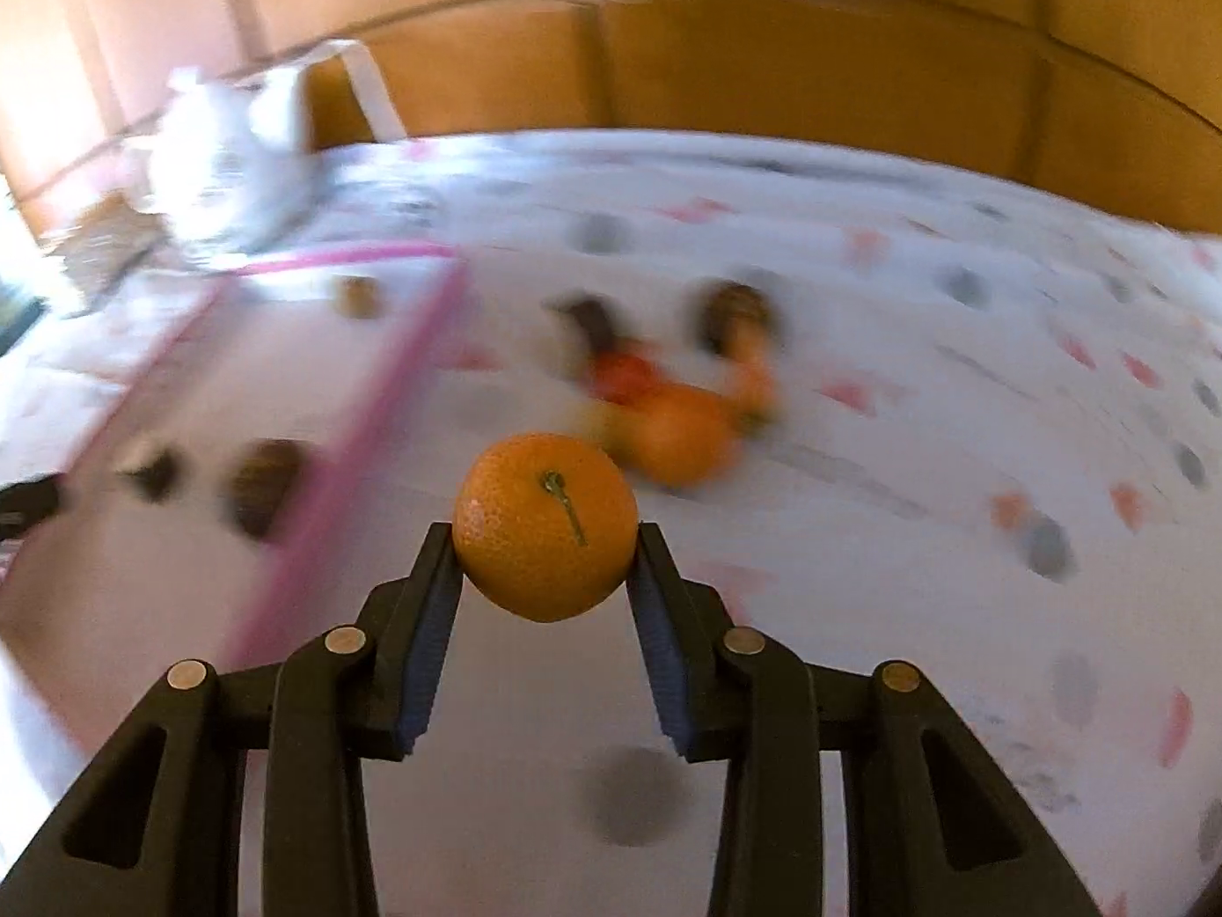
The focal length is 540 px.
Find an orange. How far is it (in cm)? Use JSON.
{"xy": [546, 510], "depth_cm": 10.1}
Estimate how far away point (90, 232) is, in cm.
46.9
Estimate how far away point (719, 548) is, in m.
0.178
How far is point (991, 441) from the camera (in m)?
0.183
